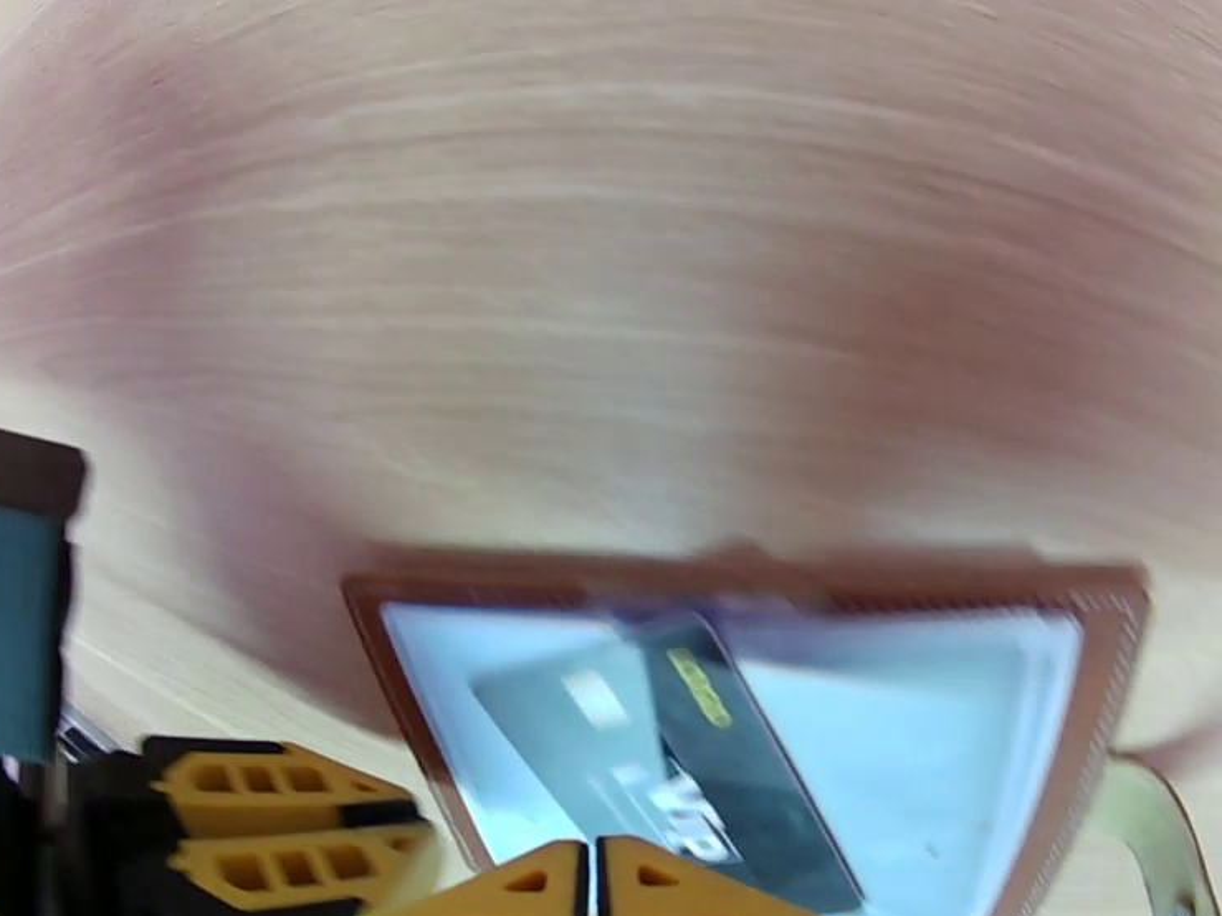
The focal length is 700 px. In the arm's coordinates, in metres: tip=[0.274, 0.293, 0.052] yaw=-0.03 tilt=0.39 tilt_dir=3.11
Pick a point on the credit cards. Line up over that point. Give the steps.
Credit cards: pixel (675, 743)
Going straight down, the gripper lands at: (681, 690)
Gap right in the picture ≈ -0.001 m
Gap up in the picture ≈ -0.012 m
Picture right, in the arm's axes = (cos(yaw), sin(yaw)) = (cos(-0.03), sin(-0.03)) = (1.000, -0.030)
Picture up, in the arm's axes = (-sin(yaw), cos(yaw)) = (0.030, 1.000)
Move = gap right × picture right + gap up × picture up = -0.001 × (1.000, -0.030) + (-0.012) × (0.030, 1.000) = (-0.001, -0.012) m
New position = tip + move = (0.274, 0.293) + (-0.001, -0.012) = (0.273, 0.281) m
Distance to move = √((-0.001)² + (-0.012)²) = 0.012 m
Lined up before the move (within 0.02 m)? 0.012 < 0.02, so yes
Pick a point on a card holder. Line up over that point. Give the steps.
Card holder: pixel (1115, 663)
Going straight down, the gripper lands at: (681, 690)
Gap right in the picture ≈ 0.079 m
Gap up in the picture ≈ 0.019 m
Picture right, in the arm's axes = (cos(yaw), sin(yaw)) = (cos(-0.03), sin(-0.03)) = (1.000, -0.030)
Picture up, in the arm's axes = (-sin(yaw), cos(yaw)) = (0.030, 1.000)
Move = gap right × picture right + gap up × picture up = 0.079 × (1.000, -0.030) + 0.019 × (0.030, 1.000) = (0.080, 0.017) m
New position = tip + move = (0.274, 0.293) + (0.080, 0.017) = (0.354, 0.310) m
Distance to move = √(0.080² + 0.017²) = 0.082 m
Lined up before the move (within 0.02 m)? 0.082 ≥ 0.02, so no
